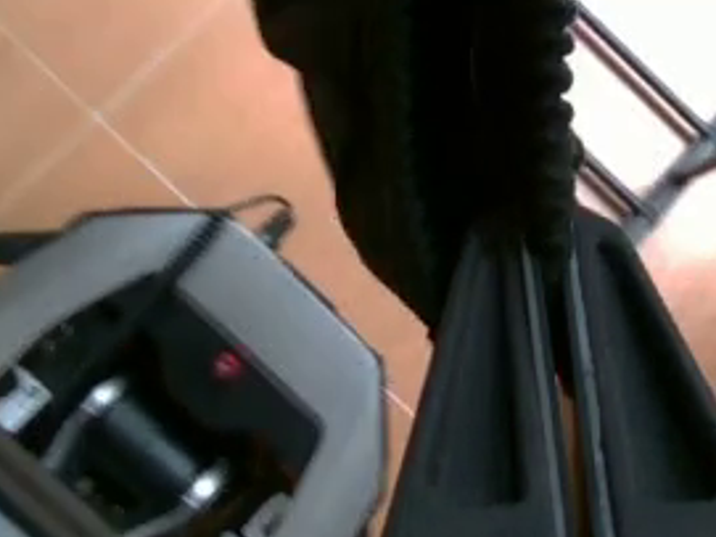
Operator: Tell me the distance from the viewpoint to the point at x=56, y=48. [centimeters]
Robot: Around 126.7 centimeters.
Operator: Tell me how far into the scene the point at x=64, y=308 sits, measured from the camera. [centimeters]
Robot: It's about 98.4 centimeters away.
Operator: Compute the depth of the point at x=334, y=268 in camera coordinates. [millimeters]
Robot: 1260 millimeters, roughly.
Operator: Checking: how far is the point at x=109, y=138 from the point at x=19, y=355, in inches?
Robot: Just about 15.3 inches.
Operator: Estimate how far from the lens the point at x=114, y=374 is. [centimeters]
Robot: Approximately 103.2 centimeters.
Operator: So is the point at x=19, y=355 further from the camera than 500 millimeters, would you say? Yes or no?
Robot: yes
